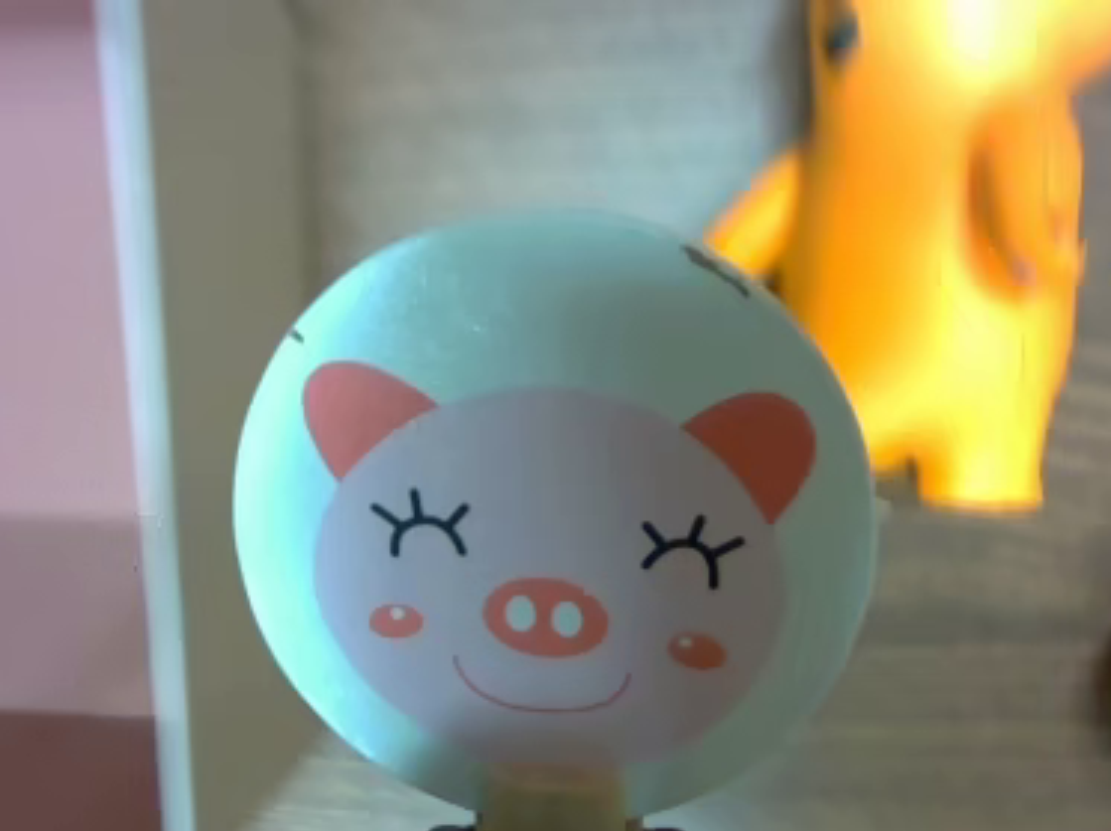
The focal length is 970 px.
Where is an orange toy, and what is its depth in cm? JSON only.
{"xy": [901, 224], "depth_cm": 18.2}
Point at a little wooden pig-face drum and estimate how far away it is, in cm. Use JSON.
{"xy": [555, 504], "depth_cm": 8.1}
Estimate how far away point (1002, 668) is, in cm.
25.6
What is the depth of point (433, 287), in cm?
7.8
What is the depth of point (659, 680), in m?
0.085
